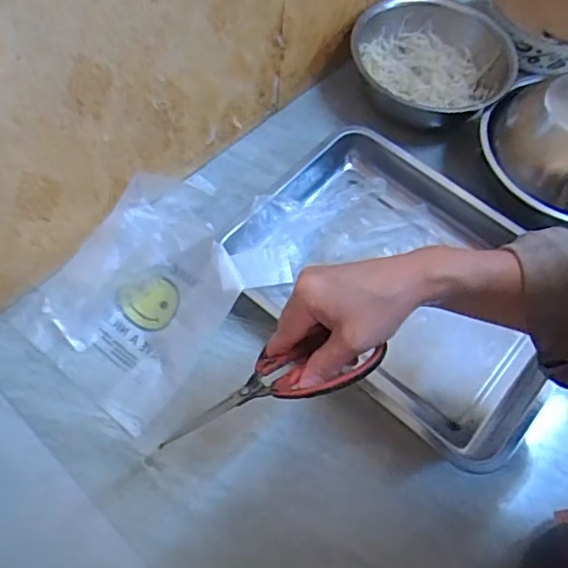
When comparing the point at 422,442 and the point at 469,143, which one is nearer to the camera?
the point at 422,442

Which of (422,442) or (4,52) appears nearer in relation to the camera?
(4,52)

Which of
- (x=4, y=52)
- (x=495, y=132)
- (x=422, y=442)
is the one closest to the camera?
(x=4, y=52)

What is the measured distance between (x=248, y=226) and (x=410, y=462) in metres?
0.321

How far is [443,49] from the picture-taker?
35.27 inches

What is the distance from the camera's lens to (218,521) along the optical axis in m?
0.588

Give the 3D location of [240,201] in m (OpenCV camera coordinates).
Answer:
(-0.058, -0.109, 0.781)

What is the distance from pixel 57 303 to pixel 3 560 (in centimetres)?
26.4

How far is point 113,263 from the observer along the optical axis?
2.243ft

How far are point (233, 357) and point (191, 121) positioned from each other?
11.55 inches

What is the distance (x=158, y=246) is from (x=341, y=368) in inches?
11.36

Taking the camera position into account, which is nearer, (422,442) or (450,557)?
(450,557)

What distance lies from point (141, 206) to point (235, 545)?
16.25 inches

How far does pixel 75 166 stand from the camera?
619 mm

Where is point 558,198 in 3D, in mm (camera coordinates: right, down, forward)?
(336, -105, 727)

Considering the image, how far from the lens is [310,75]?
2.836 ft

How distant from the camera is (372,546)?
58.6cm

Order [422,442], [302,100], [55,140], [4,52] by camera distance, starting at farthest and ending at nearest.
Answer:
[302,100], [422,442], [55,140], [4,52]

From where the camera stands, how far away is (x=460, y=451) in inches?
24.84

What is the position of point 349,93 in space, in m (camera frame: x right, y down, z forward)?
(0.096, -0.283, 0.878)

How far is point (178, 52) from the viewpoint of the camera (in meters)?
0.628

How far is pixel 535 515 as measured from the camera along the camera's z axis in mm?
593

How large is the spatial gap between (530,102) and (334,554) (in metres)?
0.582
